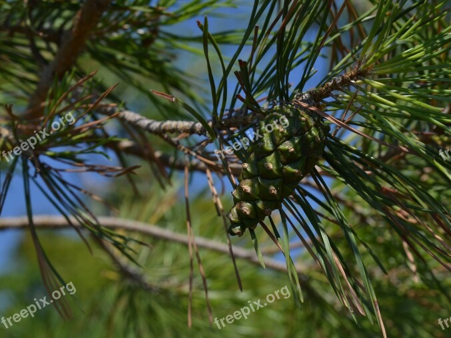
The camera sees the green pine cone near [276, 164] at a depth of 27 cm.
